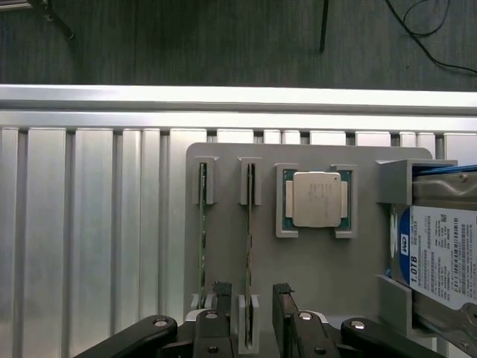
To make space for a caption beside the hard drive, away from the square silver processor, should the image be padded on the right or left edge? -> Right.
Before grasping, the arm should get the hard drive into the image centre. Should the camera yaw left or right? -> Right.
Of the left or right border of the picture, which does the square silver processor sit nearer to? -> Right.
